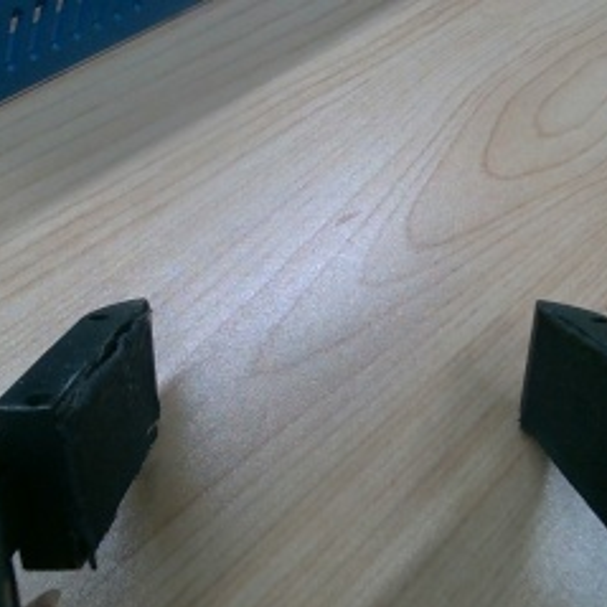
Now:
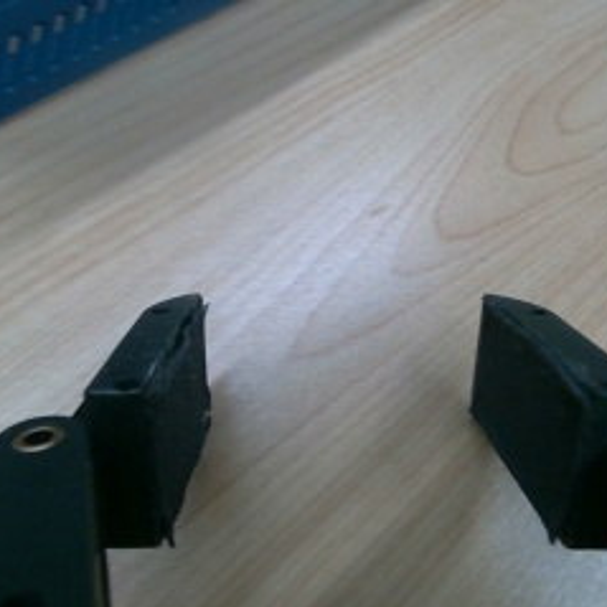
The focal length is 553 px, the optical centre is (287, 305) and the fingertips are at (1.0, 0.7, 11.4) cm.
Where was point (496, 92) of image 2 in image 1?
[473, 94]
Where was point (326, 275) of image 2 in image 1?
[290, 285]
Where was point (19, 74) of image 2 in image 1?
out of view
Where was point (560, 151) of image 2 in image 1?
[538, 155]
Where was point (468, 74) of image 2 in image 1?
[444, 75]
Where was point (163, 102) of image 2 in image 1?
[126, 105]
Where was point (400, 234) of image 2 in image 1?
[369, 242]
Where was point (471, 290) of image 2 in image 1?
[441, 302]
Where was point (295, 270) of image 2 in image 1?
[259, 280]
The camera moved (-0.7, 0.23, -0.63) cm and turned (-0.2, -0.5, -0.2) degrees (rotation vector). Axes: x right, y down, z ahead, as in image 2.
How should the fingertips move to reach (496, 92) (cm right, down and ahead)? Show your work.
Same point in image 1: (473, 94)
Lens distortion: small
With the camera's turn undone = (473, 94) rotated by (0.2, 0.5, 0.2) degrees = (479, 92)
Disparity in x = 479 − 496 = -17 px
Pixels from centre = 479 − 287 = 192 px
Depth = (focal length × move right − pixels from centre × move ahead) / disparity = (553 × (-0.7) − 192 × (-0.63)) / (-17) = (-387.1 − (-120.96)) / (-17) = -266.14 / (-17) = 15.7 cm
Right of the camera = (x − centre x) × depth / focal length = (496 − 287) × 15.7 / 553 = 5.9 cm
Down from the camera = (y − centre y) × depth / focal length = (92 − 305) × 15.7 / 553 = -6.0 cm
From the fingertips = (right, down, depth) − fingertips = (5.9, -6.0, 15.7) − (1.0, 0.7, 11.4) = (4.9, -6.7, 4.3) cm
Between the fingers? no
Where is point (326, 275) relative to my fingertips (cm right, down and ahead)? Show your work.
Same point in image 1: (290, 285)
Lens distortion: small
With the camera's turn undone = (290, 285) rotated by (0.2, 0.5, 0.2) degrees = (295, 283)
Disparity in x = 295 − 326 = -31 px
Pixels from centre = 295 − 287 = 8 px
Depth = (focal length × move right − pixels from centre × move ahead) / disparity = (553 × (-0.7) − 8 × (-0.63)) / (-31) = (-387.1 − (-5.04)) / (-31) = -382.06 / (-31) = 12.3 cm
Right of the camera = (x − centre x) × depth / focal length = (326 − 287) × 12.3 / 553 = 0.9 cm
Down from the camera = (y − centre y) × depth / focal length = (275 − 305) × 12.3 / 553 = -0.7 cm
From the fingertips = (right, down, depth) − fingertips = (0.9, -0.7, 12.3) − (1.0, 0.7, 11.4) = (-0.1, -1.4, 0.9) cm
Between the fingers? maybe
